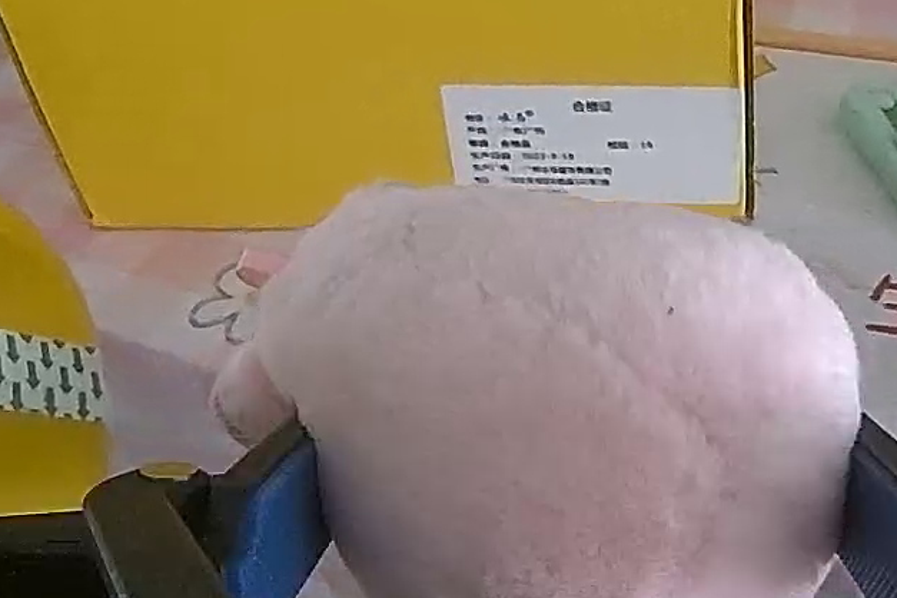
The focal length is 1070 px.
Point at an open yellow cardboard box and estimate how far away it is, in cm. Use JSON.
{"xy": [386, 19], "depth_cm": 29.9}
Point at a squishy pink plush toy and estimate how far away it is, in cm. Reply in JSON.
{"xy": [572, 437], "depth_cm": 11.1}
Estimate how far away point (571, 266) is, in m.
0.117
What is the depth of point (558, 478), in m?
0.110
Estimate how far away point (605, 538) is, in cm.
10.9
